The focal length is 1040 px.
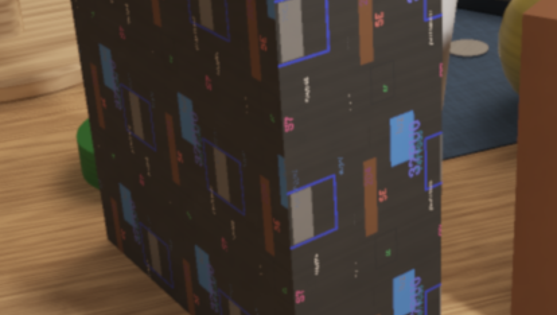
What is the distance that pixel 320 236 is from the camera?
1.039 feet

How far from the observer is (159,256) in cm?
40.3

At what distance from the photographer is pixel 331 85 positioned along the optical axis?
0.976 feet

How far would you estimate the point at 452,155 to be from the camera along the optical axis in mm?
492

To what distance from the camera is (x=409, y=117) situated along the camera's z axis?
0.321 meters

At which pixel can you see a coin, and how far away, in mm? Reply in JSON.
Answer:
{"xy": [468, 49], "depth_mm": 604}

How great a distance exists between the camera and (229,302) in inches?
14.23

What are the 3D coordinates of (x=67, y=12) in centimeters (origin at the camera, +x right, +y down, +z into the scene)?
(-13.3, -9.2, 66.9)

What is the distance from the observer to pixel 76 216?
46.8 centimetres

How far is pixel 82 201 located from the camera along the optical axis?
480 millimetres
